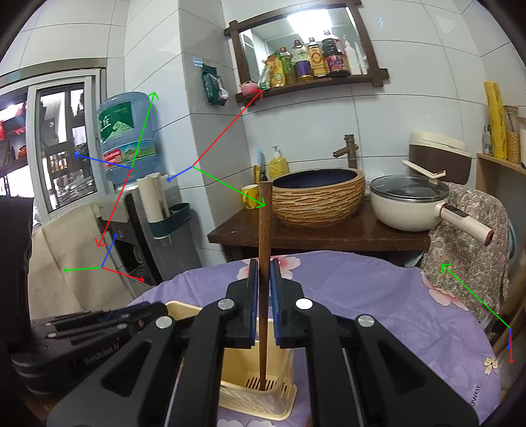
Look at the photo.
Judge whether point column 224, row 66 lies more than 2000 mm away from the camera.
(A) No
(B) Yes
A

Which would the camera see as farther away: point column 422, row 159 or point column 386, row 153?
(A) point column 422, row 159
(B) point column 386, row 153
B

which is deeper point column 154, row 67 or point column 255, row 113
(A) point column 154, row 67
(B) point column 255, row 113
B

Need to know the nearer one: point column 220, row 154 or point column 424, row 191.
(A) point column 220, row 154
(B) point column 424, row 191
B

